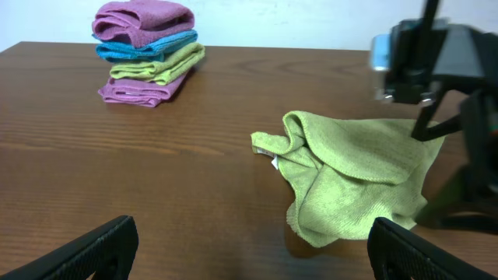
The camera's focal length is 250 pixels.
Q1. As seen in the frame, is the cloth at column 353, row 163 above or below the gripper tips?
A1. above

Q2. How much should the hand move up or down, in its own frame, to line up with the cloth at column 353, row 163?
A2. 7.2 cm down

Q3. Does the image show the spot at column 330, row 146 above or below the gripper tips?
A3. above

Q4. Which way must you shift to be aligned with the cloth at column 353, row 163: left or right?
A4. right

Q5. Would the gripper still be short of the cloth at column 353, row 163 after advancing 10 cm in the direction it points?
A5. yes

